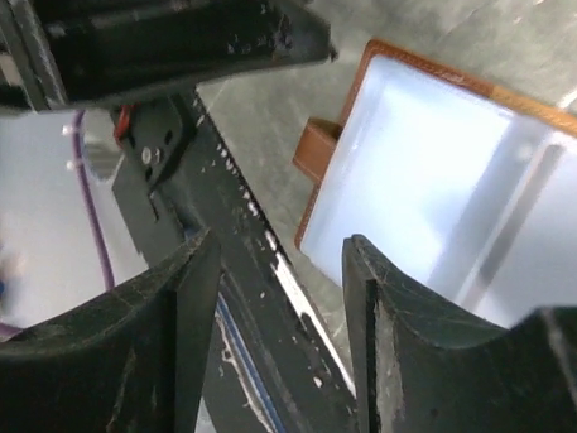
### Which object has the greater depth, the spot at pixel <484, 171> or the spot at pixel <331, 328>?
the spot at pixel <331, 328>

### Determine the distance from the spot at pixel <484, 171> to the spot at pixel <250, 166>. Report lengths in meters. A rough figure will do.
0.14 m

### The spot at pixel <351, 374> from the spot at pixel <184, 201>, distance (meters)? A rough figure will do.
0.15 m

### Find the depth of the spot at pixel <351, 374>. Report lengths in meters. A rough figure will do.
0.23 m

